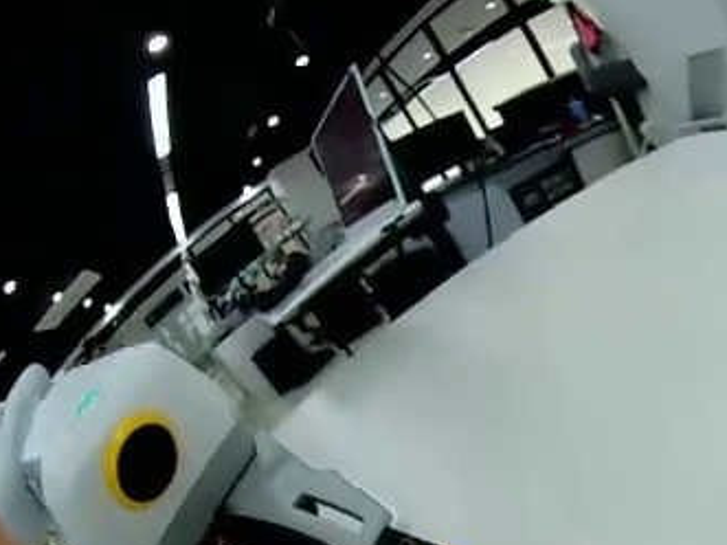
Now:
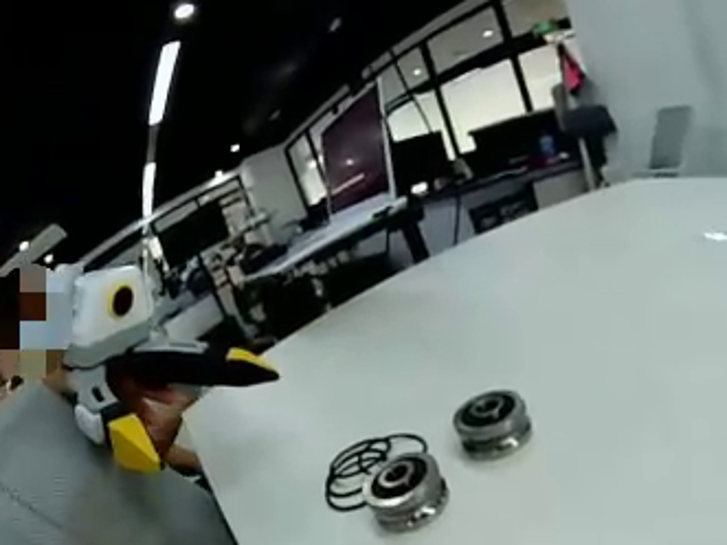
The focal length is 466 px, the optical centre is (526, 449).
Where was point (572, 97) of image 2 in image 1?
[593, 56]
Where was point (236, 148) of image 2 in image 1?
[258, 161]
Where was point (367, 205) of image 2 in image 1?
[376, 217]
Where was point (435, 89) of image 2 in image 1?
[450, 69]
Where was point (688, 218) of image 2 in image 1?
out of view
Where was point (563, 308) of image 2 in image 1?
[640, 374]
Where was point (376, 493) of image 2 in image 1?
out of view
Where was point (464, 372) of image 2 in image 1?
[501, 519]
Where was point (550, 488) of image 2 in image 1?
out of view
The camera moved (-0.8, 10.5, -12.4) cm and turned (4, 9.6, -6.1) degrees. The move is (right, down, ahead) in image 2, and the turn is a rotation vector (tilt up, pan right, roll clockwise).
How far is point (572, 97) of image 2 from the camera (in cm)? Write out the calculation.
In image 1: (593, 56)
Lens distortion: too large to triangulate
Estimated depth ≈ 206.4 cm
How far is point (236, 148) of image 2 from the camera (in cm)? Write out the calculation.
In image 1: (258, 161)
Lens distortion: too large to triangulate
Estimated depth ≈ 375.4 cm
